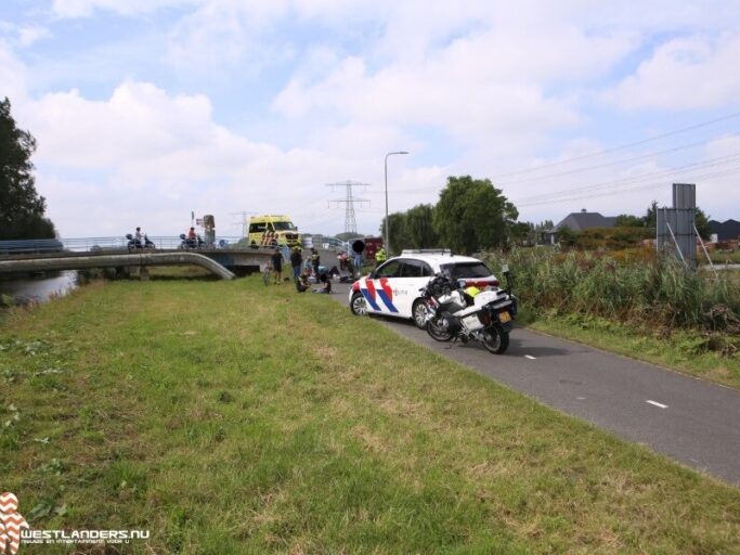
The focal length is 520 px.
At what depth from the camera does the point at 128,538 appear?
323 cm

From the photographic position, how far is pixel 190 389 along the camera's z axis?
6.30 meters

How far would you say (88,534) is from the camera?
322 centimetres

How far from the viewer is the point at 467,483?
393 centimetres

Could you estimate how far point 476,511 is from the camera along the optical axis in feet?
11.6

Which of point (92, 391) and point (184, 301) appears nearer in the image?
point (92, 391)

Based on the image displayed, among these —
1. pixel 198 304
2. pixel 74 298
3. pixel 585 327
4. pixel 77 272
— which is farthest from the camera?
pixel 77 272

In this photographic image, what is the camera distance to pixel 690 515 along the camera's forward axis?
11.6ft

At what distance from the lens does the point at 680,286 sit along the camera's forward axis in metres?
9.20

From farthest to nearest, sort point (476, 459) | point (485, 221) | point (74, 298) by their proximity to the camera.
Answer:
point (485, 221) → point (74, 298) → point (476, 459)

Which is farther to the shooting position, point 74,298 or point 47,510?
point 74,298

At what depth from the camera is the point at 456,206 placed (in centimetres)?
5433

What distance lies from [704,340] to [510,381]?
3.53 metres

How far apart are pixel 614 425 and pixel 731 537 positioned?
2.14m

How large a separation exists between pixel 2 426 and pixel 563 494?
4.85 m

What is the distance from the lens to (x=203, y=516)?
3.44 m

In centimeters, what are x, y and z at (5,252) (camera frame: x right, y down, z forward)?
(-2366, -165, 3451)

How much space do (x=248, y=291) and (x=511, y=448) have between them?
1731cm

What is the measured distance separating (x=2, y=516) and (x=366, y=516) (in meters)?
2.32

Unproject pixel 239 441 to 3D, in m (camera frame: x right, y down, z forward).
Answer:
(-1.15, 1.46, 4.66)

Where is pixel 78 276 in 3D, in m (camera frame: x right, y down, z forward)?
(-18.54, -0.03, 33.69)

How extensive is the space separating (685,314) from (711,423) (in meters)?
4.23

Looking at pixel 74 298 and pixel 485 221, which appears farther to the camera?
pixel 485 221
